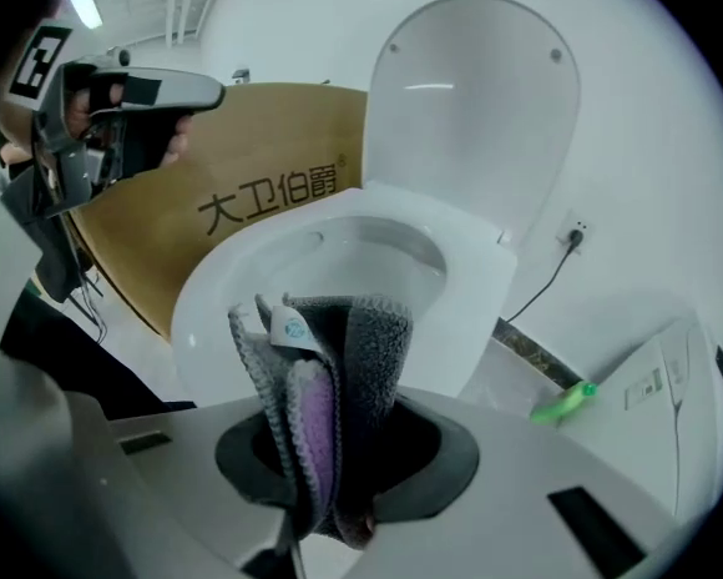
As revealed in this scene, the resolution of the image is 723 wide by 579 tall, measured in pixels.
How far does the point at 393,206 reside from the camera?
32.2cm

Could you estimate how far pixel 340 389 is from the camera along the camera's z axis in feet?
0.227

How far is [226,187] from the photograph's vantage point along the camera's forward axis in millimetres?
289

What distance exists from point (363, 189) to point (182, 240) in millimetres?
385

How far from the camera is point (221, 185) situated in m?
0.280

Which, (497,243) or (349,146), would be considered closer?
(497,243)

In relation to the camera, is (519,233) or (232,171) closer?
(519,233)

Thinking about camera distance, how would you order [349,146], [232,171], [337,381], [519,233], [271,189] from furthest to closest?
[349,146] > [271,189] > [232,171] > [519,233] > [337,381]

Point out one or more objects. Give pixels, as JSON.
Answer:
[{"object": "folded grey-and-purple microfibre cloth", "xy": [327, 377]}]

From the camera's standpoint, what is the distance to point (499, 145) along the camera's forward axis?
19.6 cm

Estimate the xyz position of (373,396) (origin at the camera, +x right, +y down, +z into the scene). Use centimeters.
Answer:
(0.5, 4.2, 6.8)

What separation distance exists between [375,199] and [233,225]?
29.6 cm

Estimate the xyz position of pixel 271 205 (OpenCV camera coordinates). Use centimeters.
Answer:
(-20.1, -18.9, 37.4)

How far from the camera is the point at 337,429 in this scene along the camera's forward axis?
70 millimetres

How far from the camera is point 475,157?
0.230 meters

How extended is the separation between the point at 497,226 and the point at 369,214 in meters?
0.210

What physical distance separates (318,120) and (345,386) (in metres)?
0.511

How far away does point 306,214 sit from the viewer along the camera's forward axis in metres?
0.329
